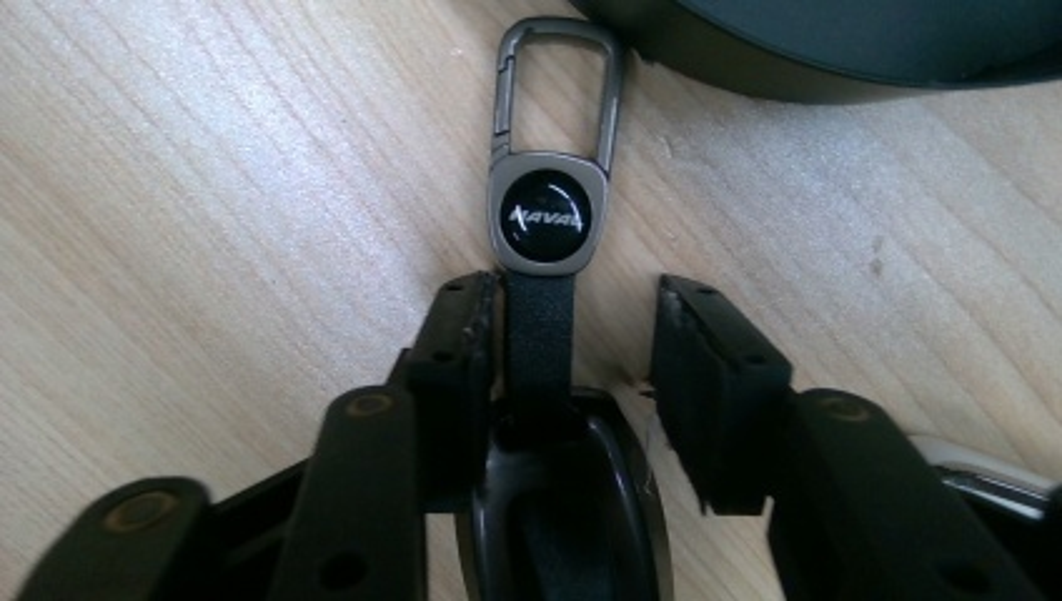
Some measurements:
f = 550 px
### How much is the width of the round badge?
I'd estimate 1.3 centimetres.

